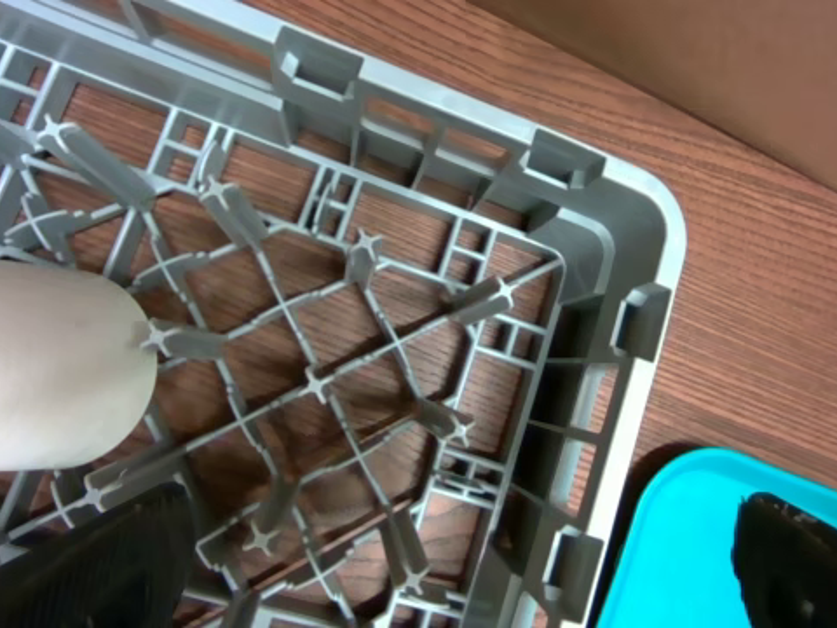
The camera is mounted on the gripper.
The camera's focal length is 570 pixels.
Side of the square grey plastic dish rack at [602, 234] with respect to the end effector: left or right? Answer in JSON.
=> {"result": "right"}
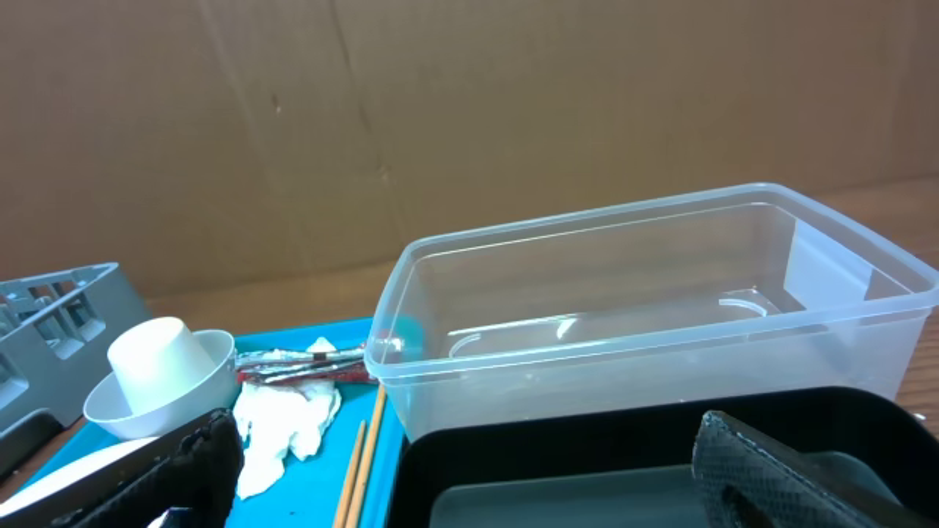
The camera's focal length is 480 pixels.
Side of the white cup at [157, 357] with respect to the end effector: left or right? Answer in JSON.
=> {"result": "left"}
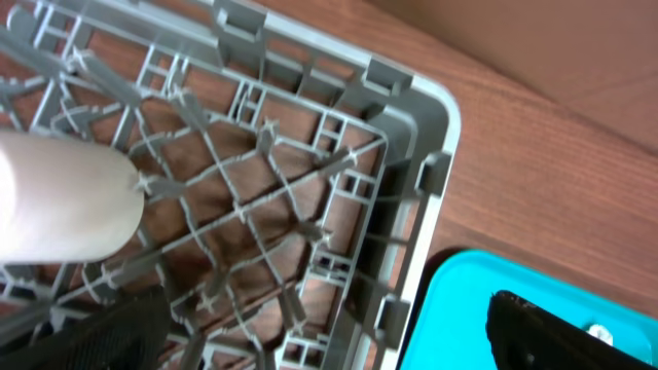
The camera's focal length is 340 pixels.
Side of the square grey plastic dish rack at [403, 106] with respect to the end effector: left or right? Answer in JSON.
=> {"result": "right"}
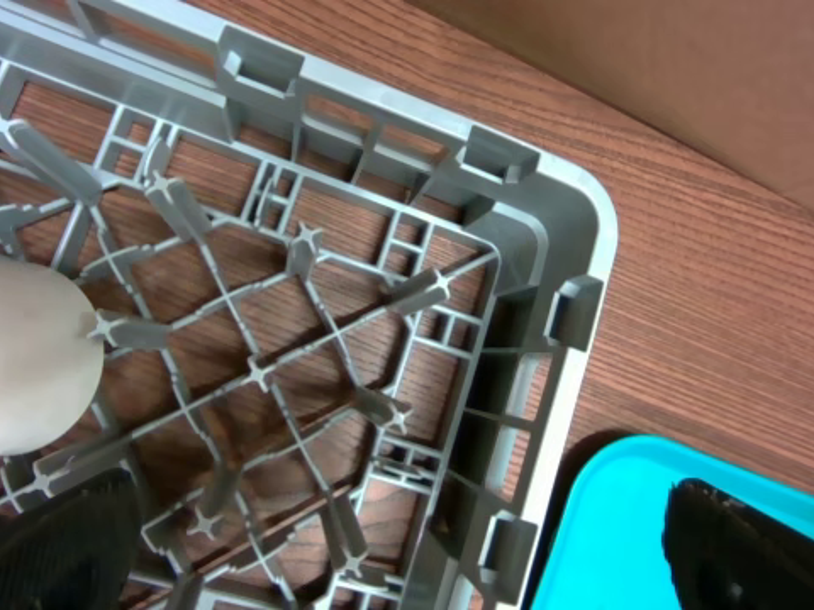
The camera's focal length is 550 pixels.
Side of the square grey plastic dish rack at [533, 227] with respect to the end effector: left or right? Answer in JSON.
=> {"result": "right"}
